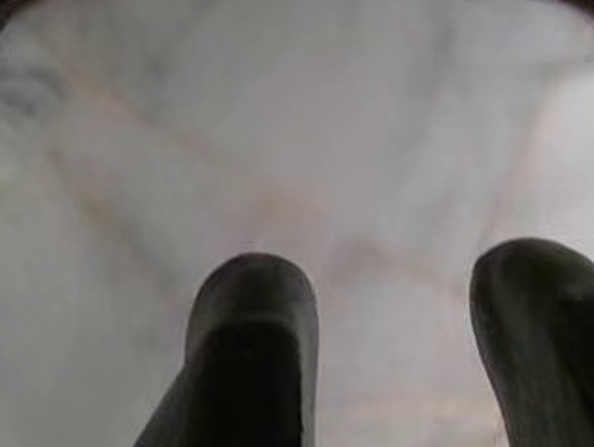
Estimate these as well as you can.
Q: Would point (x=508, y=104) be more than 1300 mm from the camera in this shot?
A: no
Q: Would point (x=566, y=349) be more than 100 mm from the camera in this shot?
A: no
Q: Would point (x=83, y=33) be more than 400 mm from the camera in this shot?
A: yes
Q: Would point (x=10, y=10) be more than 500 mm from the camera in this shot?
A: yes
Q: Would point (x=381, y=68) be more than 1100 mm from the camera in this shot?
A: no
